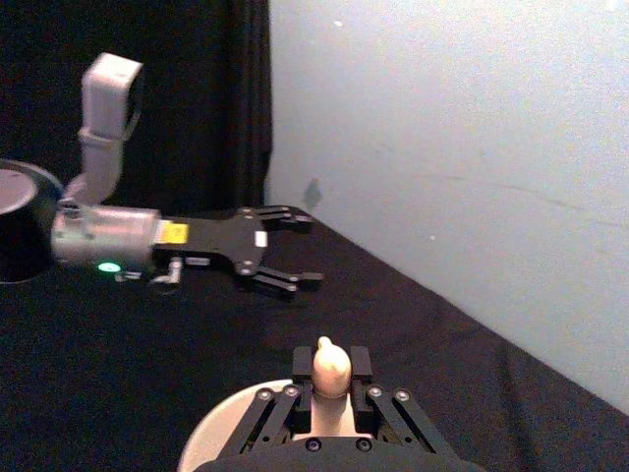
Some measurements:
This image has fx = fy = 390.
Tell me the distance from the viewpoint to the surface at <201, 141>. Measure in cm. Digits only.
94.0

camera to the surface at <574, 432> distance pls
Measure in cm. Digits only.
34.4

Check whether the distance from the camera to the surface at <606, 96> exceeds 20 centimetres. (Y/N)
Y

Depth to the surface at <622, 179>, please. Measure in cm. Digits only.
35.0

